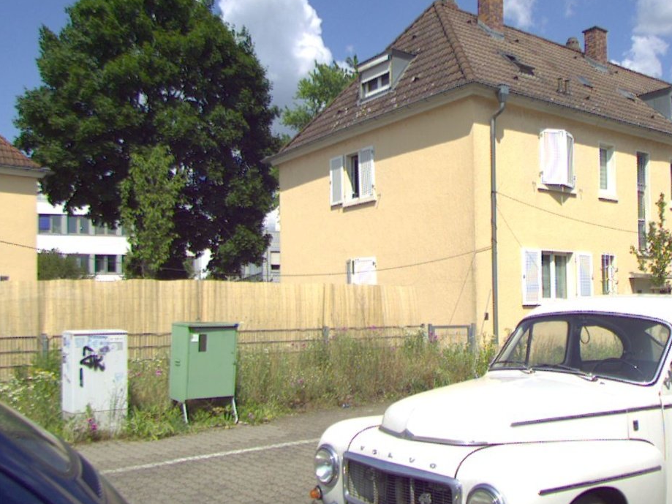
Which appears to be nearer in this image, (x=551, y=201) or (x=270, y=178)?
(x=551, y=201)

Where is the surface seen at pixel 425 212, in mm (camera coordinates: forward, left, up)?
(17826, -2236, 917)

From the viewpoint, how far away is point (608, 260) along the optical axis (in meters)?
19.1

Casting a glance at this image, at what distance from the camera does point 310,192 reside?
876 inches

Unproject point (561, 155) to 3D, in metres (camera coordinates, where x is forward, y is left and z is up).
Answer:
(17.84, -5.61, 2.29)

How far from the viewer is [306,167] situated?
22.5 m

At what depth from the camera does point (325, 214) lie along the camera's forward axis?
70.7ft

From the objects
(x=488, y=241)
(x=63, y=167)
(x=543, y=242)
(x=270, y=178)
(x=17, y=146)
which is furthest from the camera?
(x=270, y=178)

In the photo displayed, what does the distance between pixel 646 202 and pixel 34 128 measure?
877 inches

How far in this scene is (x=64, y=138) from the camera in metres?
26.0

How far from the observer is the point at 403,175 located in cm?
1856

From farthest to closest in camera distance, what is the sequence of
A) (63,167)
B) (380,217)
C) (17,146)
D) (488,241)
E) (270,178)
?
(270,178) > (17,146) > (63,167) > (380,217) > (488,241)

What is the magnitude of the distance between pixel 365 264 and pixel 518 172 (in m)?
4.75

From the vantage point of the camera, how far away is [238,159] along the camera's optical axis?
33.0 metres

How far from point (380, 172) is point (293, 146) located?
3.93 m

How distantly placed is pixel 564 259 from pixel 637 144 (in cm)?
431

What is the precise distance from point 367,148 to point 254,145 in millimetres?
10790

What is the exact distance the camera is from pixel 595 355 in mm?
5305

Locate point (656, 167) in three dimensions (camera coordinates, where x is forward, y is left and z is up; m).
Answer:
(20.59, -9.25, 2.34)

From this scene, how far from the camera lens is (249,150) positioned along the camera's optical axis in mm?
29775

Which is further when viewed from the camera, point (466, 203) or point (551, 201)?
point (551, 201)

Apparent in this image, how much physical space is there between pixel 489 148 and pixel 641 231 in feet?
20.4

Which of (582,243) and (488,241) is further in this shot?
(582,243)
